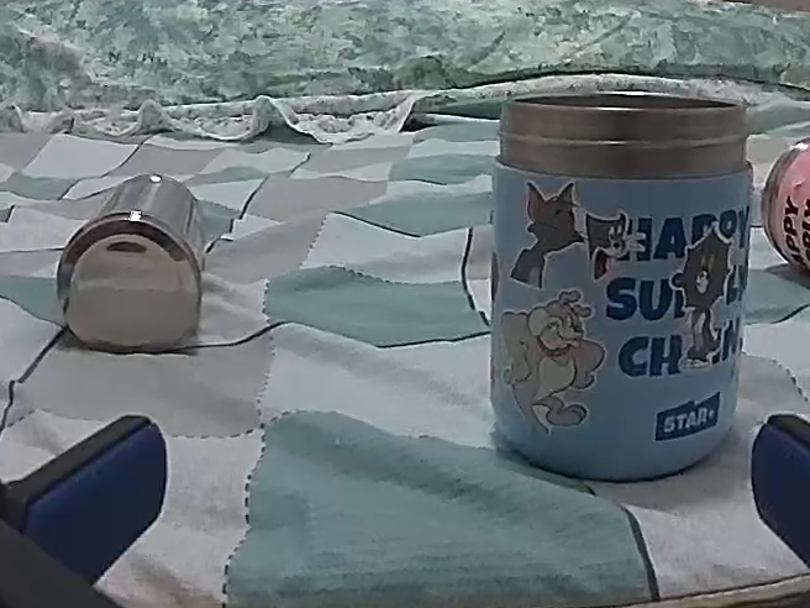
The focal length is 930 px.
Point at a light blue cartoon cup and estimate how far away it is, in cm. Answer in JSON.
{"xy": [620, 199], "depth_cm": 25.5}
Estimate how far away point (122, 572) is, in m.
0.21
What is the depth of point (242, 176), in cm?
81.6
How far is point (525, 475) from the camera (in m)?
0.26
